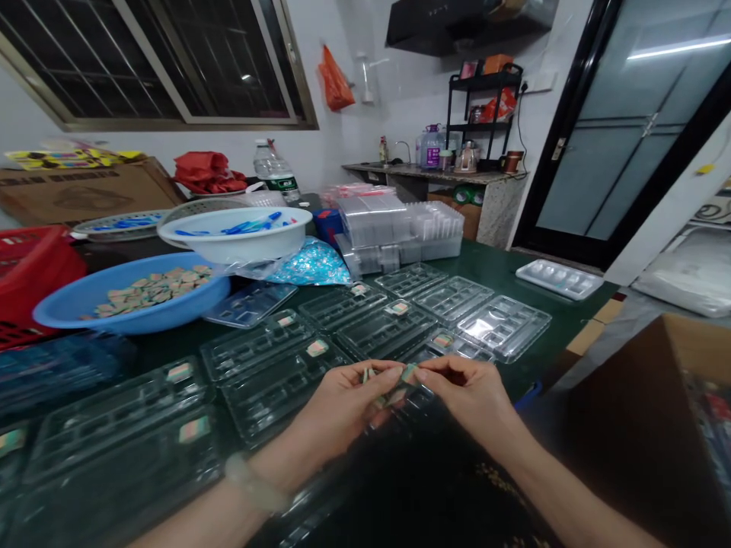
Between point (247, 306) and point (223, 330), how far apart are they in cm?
7.5

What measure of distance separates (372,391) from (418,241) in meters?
0.440

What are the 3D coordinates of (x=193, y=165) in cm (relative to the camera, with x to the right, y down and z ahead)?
(-69.2, -60.5, 113.2)

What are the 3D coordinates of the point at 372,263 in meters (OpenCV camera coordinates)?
(0.021, -0.036, 0.594)

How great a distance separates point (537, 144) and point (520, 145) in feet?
0.359

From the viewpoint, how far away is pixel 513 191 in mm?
1391

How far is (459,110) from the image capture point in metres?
1.419

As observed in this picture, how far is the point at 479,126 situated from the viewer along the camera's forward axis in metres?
1.397

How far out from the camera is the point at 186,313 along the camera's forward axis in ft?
1.651

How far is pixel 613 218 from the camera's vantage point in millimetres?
1244

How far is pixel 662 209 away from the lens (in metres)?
0.986

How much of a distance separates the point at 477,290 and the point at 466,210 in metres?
1.352

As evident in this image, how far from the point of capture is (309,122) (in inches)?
78.14

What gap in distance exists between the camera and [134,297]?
608 mm

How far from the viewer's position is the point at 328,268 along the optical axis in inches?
23.08

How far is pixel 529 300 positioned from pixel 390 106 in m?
2.371

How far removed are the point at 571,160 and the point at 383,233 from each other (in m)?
1.728

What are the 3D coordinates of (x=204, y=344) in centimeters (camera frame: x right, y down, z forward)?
(-26.5, 16.0, 47.7)
